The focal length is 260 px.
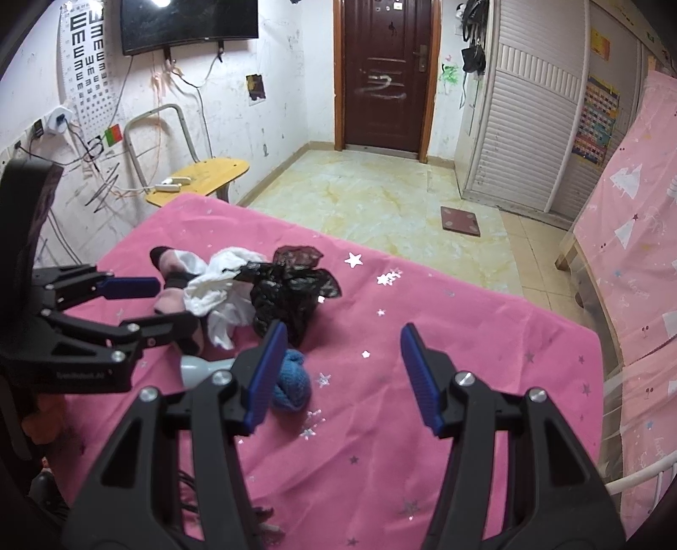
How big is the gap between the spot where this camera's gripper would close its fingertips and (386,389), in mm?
59

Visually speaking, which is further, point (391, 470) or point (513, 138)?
point (513, 138)

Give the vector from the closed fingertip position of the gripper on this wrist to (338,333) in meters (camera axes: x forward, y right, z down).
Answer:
(0.058, -0.005, 0.012)

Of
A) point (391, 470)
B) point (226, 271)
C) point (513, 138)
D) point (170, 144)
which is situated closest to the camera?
point (391, 470)

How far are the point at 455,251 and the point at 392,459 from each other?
4.613 feet

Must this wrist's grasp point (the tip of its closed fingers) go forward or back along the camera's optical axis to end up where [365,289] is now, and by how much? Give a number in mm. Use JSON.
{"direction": "forward", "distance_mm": 87}

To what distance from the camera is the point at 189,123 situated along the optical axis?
97.8 centimetres

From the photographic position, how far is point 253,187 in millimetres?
1719

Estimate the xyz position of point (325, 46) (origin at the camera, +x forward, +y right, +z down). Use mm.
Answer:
(1671, -153, -1936)

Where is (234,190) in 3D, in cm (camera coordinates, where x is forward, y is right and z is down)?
(151.8, -69.4, -48.9)

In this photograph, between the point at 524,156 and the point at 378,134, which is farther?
the point at 378,134

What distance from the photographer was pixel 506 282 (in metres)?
1.209

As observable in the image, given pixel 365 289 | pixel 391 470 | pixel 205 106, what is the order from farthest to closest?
pixel 205 106 > pixel 365 289 > pixel 391 470

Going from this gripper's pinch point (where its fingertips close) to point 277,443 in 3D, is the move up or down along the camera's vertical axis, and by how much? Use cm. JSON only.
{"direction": "down", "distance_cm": 7.1}

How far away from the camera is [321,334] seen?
0.609ft

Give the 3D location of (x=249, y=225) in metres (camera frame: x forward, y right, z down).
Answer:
(0.277, -0.104, -0.047)

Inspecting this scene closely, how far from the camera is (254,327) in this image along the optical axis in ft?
0.575

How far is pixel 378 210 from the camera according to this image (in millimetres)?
1659

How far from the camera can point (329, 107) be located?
2.121 meters

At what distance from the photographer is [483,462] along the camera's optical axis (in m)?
0.043

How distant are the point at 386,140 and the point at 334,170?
655 mm

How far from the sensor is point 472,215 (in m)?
1.643

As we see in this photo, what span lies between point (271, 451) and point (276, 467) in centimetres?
1.1

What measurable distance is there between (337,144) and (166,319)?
253.8cm

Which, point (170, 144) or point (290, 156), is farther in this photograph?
point (290, 156)

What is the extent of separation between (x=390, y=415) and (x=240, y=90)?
1.748 m

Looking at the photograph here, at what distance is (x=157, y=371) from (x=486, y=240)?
5.547ft
